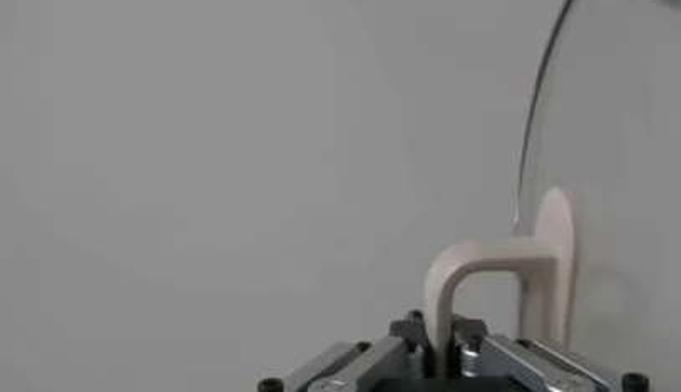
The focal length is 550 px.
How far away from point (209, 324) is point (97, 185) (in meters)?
0.208

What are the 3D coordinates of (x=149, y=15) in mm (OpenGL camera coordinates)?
(-202, 192, -617)

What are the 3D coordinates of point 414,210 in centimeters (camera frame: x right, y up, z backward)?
(8.3, -1.6, -60.3)

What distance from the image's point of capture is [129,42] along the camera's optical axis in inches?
24.77

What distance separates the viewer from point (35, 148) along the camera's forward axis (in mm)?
674

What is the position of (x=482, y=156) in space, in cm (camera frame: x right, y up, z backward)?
(15.2, 4.2, -57.4)

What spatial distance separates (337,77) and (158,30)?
202mm

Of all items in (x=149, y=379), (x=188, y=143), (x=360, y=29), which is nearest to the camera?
(x=360, y=29)

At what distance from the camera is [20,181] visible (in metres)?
0.687

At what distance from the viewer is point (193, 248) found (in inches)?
26.24

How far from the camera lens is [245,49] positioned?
60.0 centimetres

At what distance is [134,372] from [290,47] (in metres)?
0.451

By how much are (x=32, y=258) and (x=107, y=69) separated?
25.4 centimetres

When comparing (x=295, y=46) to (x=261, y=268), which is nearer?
(x=295, y=46)

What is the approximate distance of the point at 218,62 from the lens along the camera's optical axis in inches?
24.10

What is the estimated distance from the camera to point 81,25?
63.5 cm

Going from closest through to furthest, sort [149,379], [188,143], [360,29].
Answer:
[360,29], [188,143], [149,379]

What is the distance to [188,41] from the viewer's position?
2.017 ft

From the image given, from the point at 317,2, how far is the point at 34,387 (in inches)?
24.13

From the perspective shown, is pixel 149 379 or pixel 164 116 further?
pixel 149 379

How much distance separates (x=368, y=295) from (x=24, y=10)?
1.612ft

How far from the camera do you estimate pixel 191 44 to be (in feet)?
2.018

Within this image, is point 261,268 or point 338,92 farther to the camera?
point 261,268
